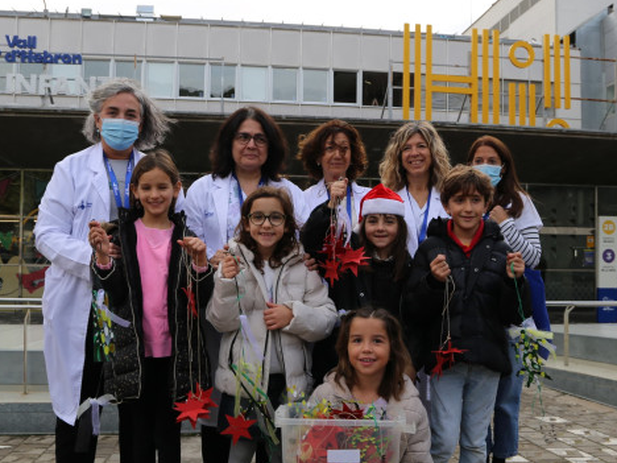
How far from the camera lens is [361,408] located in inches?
110

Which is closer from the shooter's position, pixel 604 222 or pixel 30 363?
pixel 30 363

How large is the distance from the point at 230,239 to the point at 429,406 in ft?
4.61

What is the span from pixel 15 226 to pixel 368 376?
15.3m

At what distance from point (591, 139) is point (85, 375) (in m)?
13.2

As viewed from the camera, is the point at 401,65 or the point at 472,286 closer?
the point at 472,286

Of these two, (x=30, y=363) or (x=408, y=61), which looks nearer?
(x=30, y=363)

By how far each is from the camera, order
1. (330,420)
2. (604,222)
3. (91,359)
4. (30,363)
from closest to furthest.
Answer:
(330,420)
(91,359)
(30,363)
(604,222)

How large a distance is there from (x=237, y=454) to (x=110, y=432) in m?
2.57

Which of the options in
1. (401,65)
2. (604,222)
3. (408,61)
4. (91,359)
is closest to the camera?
(91,359)

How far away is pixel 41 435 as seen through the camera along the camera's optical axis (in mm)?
5265

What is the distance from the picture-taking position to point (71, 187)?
320cm

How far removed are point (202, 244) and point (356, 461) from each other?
3.81 ft

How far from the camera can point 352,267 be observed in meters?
3.10

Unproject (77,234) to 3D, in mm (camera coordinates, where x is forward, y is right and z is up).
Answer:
(3186, -1175, -14)

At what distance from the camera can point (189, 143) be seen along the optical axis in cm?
1332

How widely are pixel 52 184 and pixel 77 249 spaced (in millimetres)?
444

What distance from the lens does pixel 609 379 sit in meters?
6.44

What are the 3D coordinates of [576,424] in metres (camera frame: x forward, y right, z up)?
(5.71, 2.50, -1.79)

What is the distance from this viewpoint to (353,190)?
371cm

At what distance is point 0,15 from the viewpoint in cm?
1984

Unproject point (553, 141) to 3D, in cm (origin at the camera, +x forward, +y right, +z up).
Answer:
(1373, 543, 199)

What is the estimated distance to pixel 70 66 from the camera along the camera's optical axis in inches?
759
